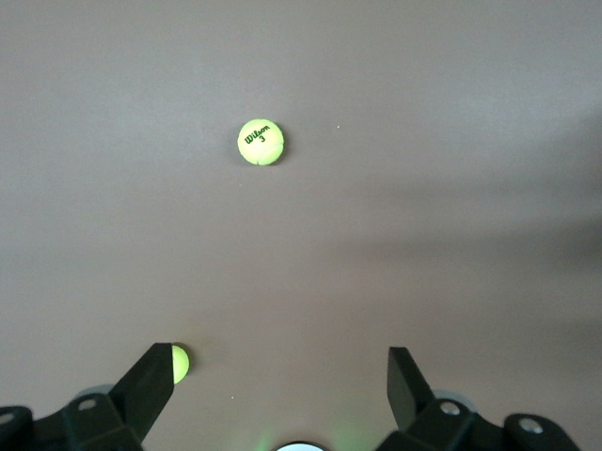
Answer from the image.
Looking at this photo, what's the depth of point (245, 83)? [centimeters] The estimated depth of point (245, 83) from the camera is 56.5 cm.
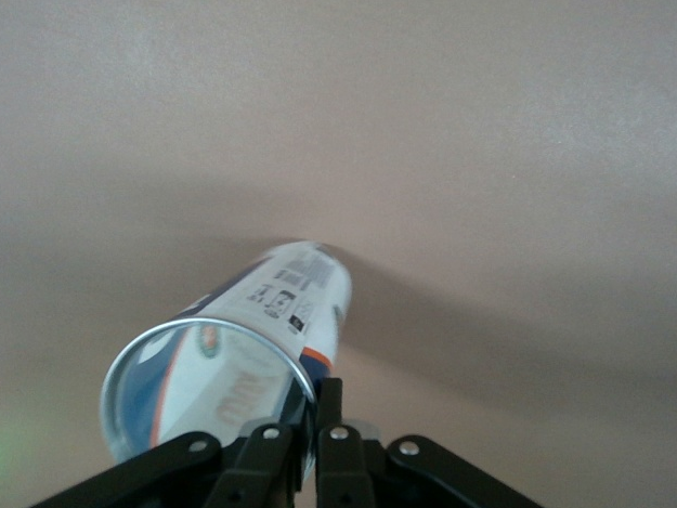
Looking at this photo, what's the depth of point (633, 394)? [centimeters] The estimated depth of point (633, 394) from the camera is 32.9 cm.
